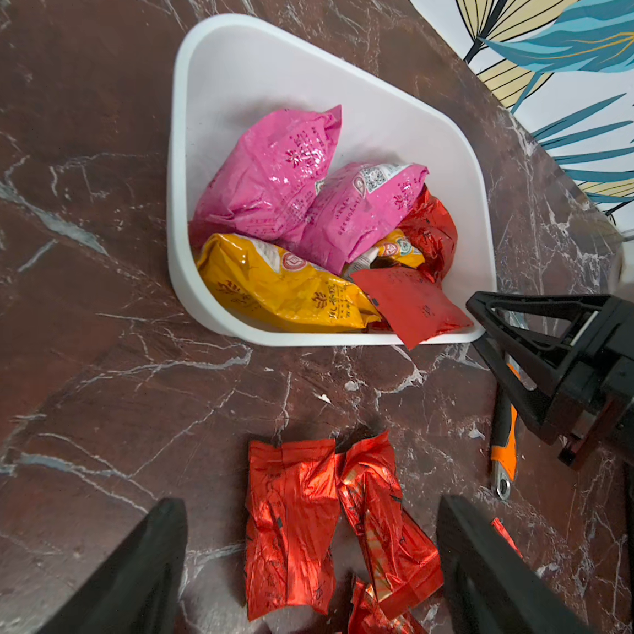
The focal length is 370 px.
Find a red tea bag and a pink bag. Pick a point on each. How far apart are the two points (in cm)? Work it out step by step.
Red tea bag: pixel (291, 502), depth ≈ 21.0 cm
Pink bag: pixel (258, 196), depth ≈ 19.9 cm
Offset in the image plane ≈ 16.0 cm
Depth offset = 21.0 - 19.9 = 1.1 cm
Total distance = √(offset in the image plane² + depth offset²) = √(16.0² + 1.1²) = 16.0 cm
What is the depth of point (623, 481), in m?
0.519
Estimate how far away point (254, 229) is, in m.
0.200
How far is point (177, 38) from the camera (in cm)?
24.2
